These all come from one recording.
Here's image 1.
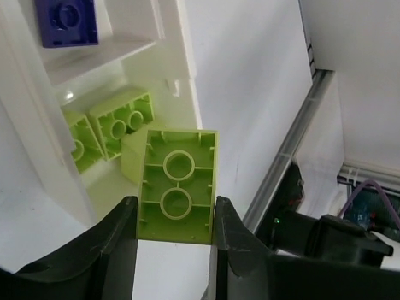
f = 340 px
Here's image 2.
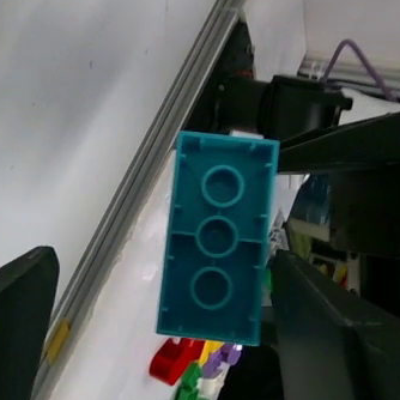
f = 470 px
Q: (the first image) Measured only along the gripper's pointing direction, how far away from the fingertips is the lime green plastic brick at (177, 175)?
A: 0.8 cm.
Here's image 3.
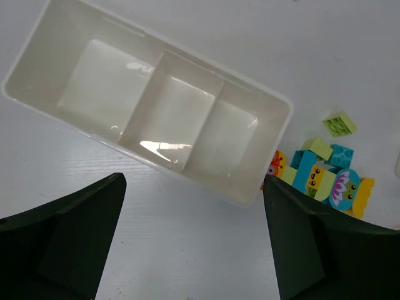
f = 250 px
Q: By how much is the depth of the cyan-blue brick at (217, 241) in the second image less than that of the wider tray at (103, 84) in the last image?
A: 21.8 cm.
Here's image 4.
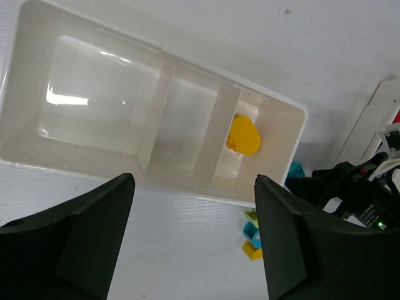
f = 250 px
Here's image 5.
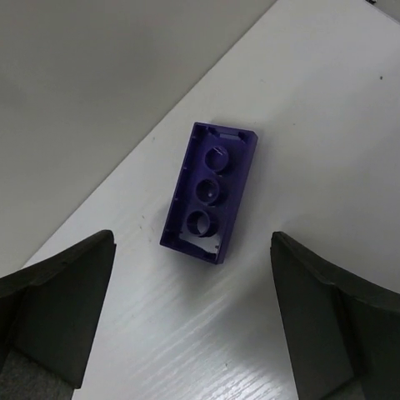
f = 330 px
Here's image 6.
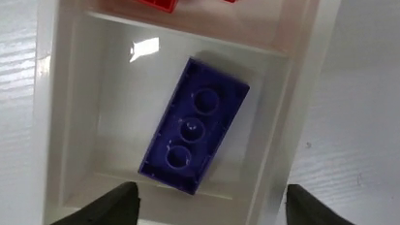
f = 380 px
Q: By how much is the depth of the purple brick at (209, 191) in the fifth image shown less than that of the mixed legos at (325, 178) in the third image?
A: 19.4 cm.
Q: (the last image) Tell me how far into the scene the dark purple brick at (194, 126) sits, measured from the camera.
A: 18.7 cm.
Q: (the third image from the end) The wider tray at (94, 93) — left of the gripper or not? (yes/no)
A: Yes.
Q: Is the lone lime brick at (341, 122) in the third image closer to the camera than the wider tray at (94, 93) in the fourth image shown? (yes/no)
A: No.
